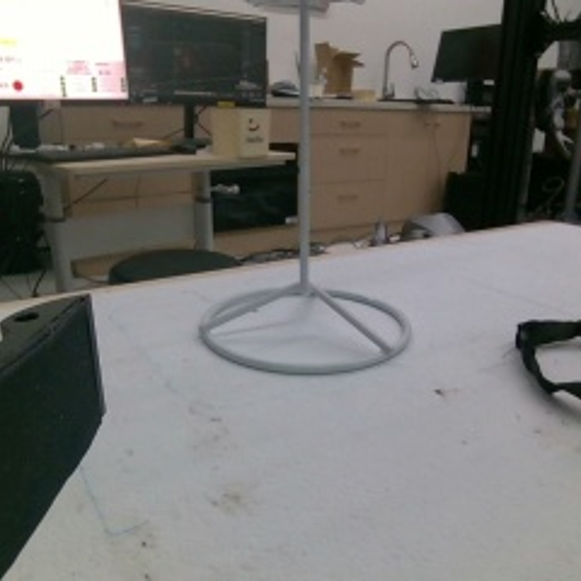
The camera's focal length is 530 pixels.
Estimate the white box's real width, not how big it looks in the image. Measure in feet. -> 0.6
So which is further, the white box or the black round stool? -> white box
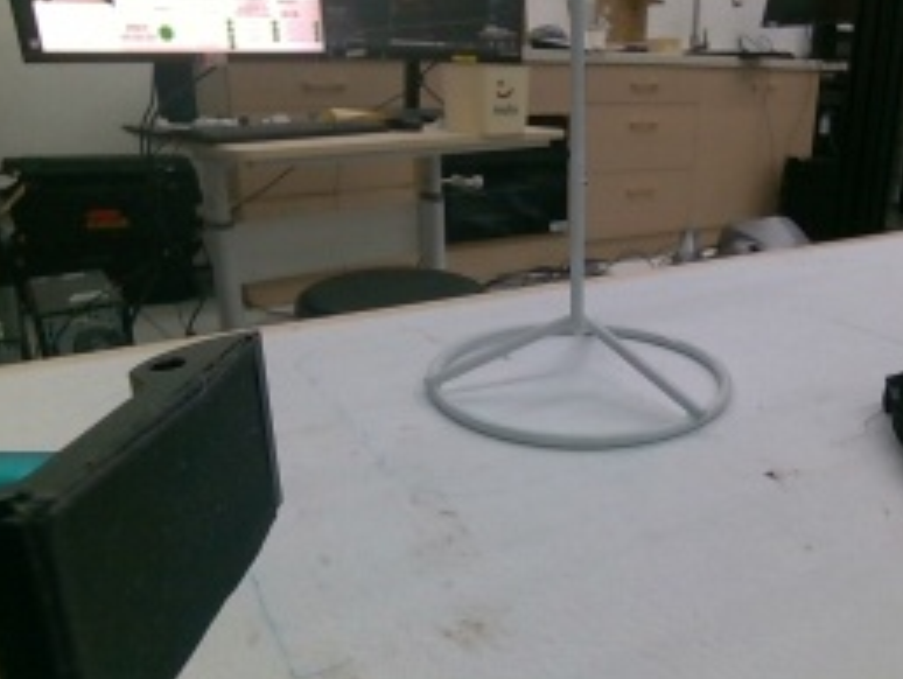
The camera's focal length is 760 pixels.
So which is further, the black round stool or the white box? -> white box
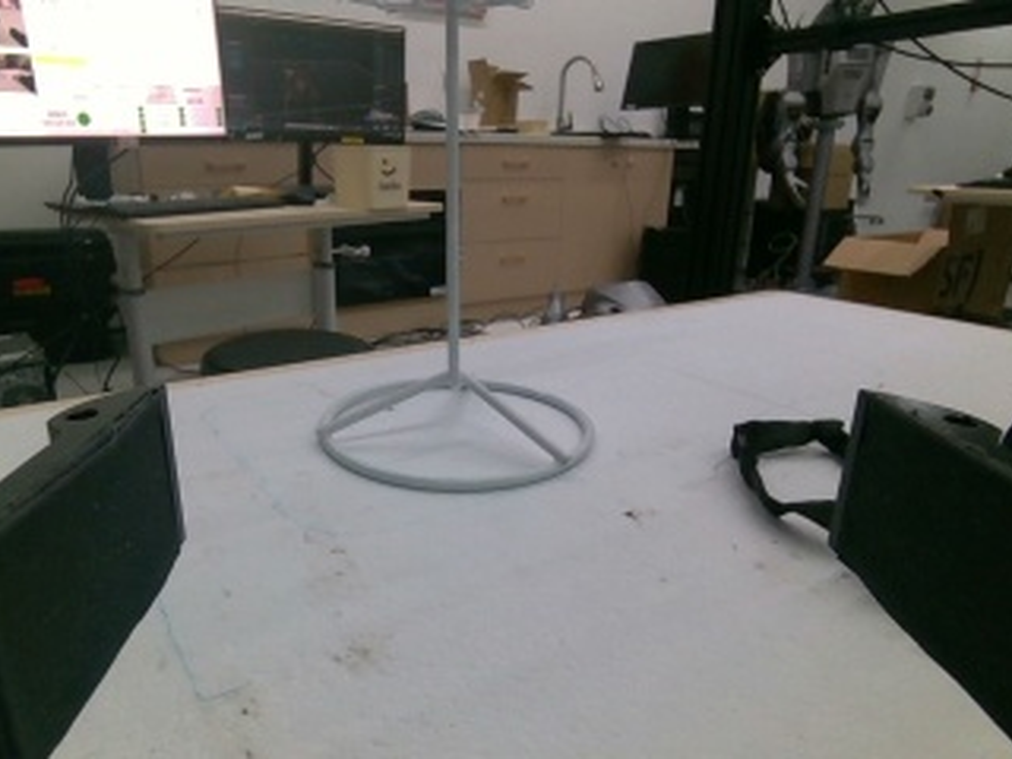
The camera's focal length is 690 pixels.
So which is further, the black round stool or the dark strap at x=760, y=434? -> black round stool
